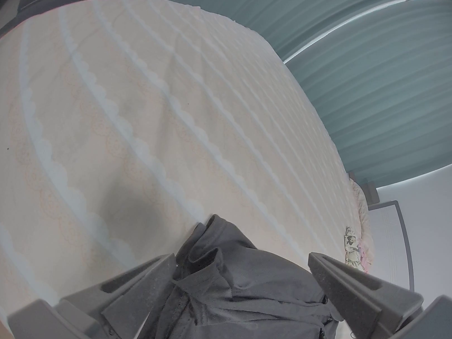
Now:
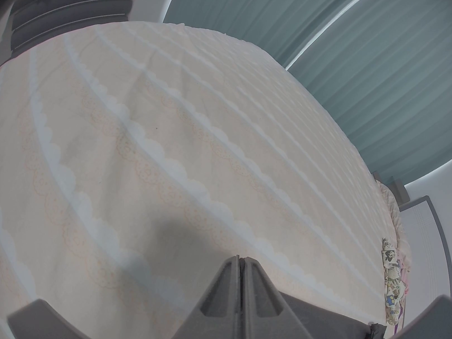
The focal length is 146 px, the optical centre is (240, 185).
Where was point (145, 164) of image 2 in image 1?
[183, 127]
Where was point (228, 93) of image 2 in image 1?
[235, 83]
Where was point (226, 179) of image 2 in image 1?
[232, 147]
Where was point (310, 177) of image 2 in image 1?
[289, 159]
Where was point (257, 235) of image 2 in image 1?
[248, 187]
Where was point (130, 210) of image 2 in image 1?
[174, 155]
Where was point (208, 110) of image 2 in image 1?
[221, 95]
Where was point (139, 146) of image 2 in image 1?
[178, 115]
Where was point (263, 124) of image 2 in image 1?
[258, 112]
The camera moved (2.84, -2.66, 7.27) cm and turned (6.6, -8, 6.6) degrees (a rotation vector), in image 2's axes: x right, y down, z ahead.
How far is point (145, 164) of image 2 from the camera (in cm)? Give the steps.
Match in image 1: (183, 127)
Lens distortion: too large to triangulate
Depth by eye ≈ 11.3 cm
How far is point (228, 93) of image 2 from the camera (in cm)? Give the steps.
Match in image 1: (235, 83)
Lens distortion: too large to triangulate
Depth by eye ≈ 23.7 cm
